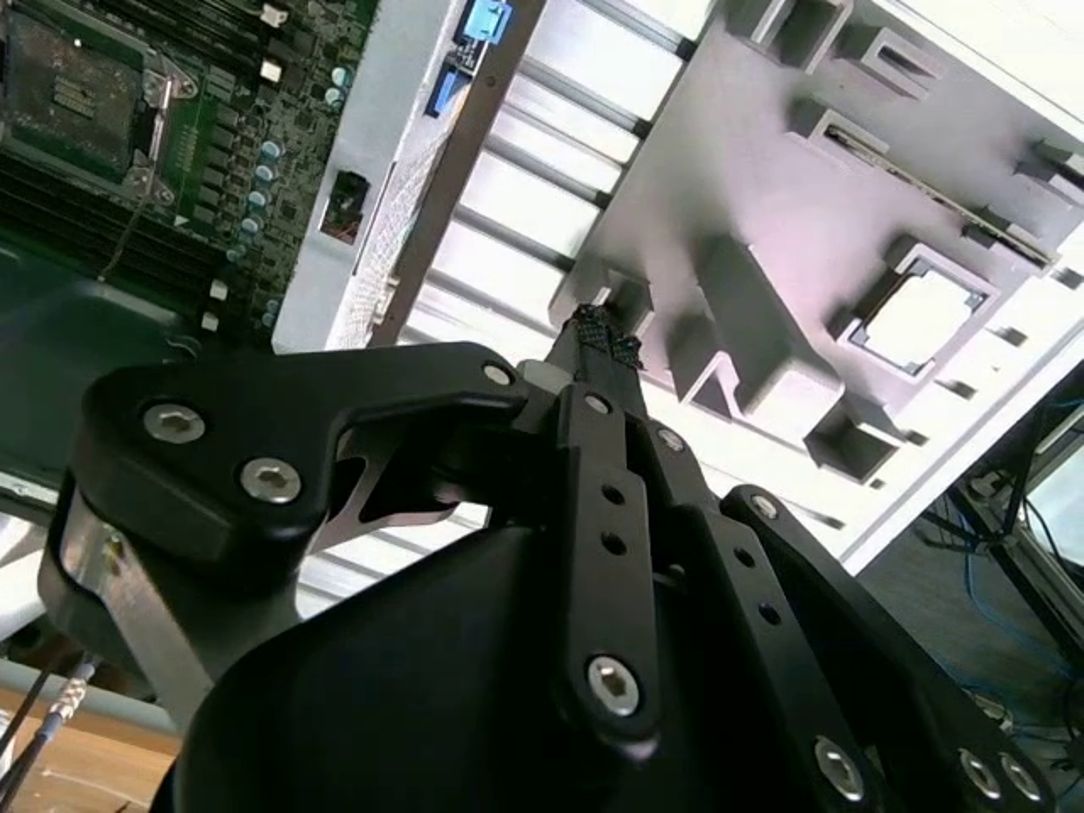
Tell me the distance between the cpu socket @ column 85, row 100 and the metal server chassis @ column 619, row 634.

around 367 mm

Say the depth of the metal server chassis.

around 70 mm

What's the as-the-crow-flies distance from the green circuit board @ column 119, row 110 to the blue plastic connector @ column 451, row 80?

around 217 mm

